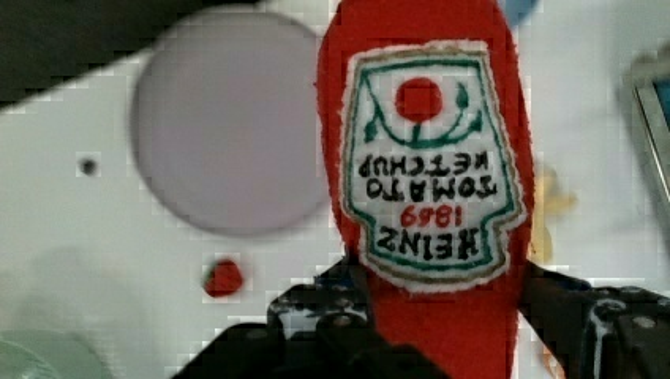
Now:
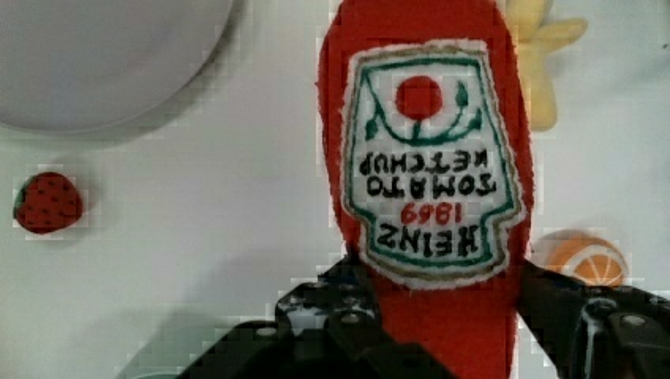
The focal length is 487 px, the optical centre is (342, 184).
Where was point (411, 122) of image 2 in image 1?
moved
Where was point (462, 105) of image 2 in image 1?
moved
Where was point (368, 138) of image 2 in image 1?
moved
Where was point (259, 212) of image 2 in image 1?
[216, 72]
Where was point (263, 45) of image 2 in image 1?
out of view
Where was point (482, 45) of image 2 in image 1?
moved
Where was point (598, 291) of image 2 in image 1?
on the gripper
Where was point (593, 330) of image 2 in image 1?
on the gripper
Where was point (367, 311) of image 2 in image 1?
on the gripper
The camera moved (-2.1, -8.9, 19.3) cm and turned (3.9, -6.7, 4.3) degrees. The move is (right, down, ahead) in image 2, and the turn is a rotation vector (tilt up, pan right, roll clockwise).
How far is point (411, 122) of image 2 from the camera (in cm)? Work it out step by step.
Match in image 1: it moved, so can't triangulate
Depth ≈ 14.7 cm
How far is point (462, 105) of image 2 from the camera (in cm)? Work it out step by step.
Match in image 1: it moved, so can't triangulate
Depth ≈ 14.6 cm
